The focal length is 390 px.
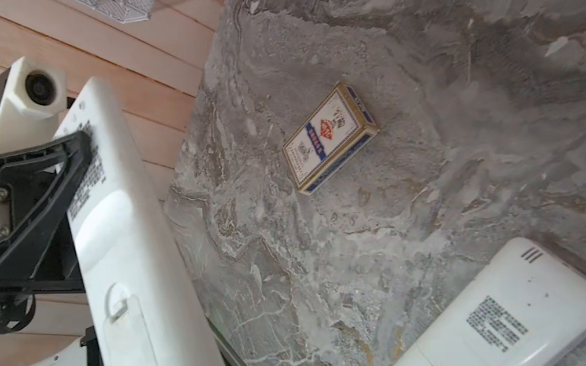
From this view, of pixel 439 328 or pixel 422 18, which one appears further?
pixel 422 18

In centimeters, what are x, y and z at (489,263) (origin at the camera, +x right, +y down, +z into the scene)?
(11.7, 4.8, 28.0)

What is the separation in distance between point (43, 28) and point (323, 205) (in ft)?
1.630

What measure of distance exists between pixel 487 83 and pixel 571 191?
0.293ft

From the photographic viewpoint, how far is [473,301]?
276 mm

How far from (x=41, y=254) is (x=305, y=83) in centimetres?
34.8

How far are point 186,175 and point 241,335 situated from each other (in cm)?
27.7

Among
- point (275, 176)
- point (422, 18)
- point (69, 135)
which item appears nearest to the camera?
point (69, 135)

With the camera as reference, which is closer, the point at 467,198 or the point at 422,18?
the point at 467,198

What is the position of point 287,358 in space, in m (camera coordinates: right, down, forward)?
(-0.009, 0.163, 0.390)

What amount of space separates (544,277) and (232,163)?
360 millimetres

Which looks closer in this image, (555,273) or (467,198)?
(555,273)

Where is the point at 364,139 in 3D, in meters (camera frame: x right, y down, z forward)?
(0.057, -0.036, 0.374)

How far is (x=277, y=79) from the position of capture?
49.8 centimetres

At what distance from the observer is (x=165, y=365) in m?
0.116

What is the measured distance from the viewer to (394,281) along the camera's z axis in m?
0.333

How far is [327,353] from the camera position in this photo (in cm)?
35.8

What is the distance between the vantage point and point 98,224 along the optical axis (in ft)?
0.485

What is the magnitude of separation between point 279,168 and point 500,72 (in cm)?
21.8

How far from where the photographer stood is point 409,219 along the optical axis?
1.101 feet

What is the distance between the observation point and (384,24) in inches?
15.71

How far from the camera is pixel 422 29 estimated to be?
0.368 metres

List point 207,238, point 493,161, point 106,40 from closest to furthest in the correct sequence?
1. point 493,161
2. point 207,238
3. point 106,40
